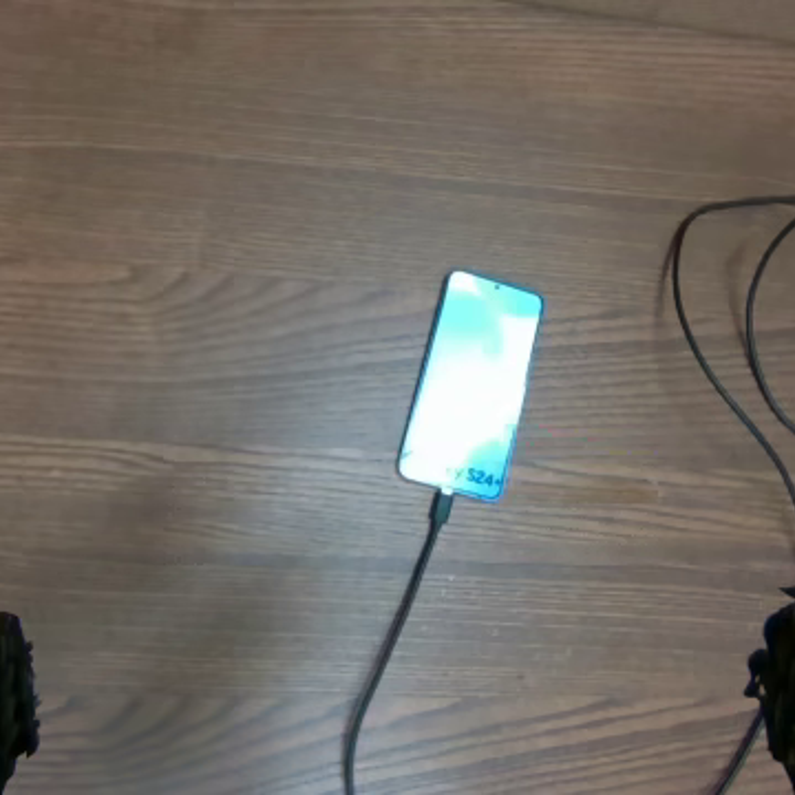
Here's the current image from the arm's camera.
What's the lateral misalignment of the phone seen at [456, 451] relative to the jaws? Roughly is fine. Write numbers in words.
Right: six centimetres.
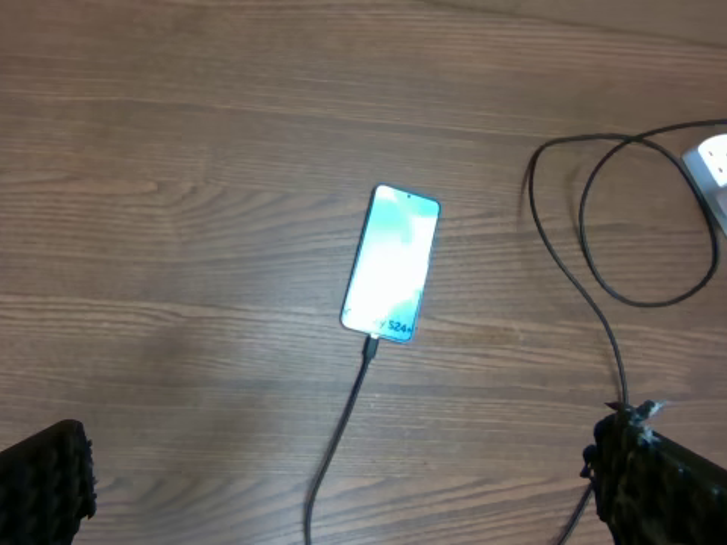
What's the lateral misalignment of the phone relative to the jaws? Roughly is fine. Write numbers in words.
Right: six centimetres.
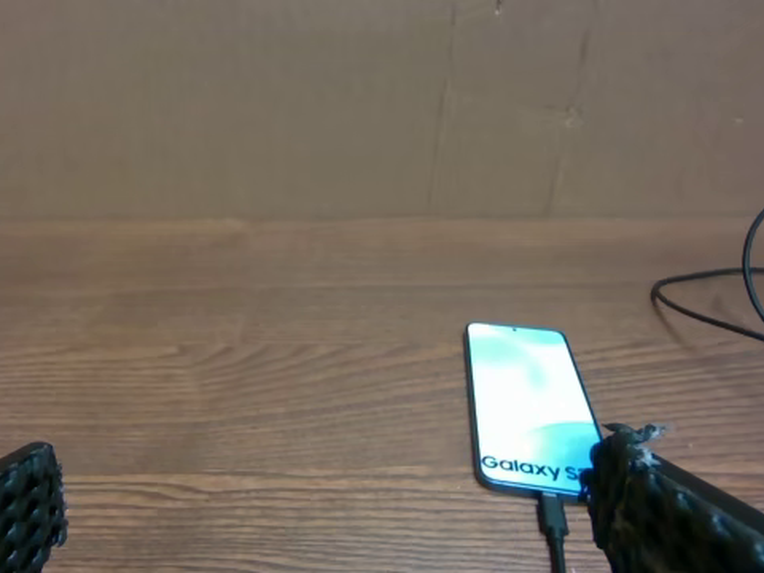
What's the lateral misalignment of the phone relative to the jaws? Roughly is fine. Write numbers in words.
Right: fourteen centimetres.
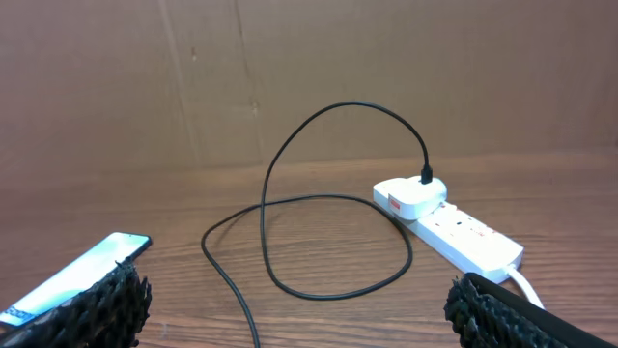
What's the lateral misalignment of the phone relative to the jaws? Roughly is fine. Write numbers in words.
Left: twenty-five centimetres.
